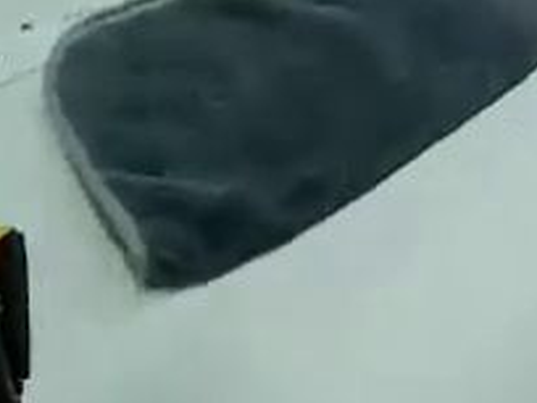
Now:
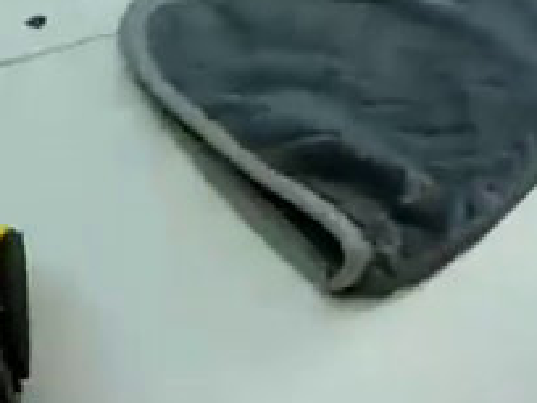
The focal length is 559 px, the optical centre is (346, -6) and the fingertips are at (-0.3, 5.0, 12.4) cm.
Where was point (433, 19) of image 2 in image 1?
[318, 32]
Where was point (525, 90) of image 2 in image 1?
[385, 105]
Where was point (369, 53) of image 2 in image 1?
[238, 77]
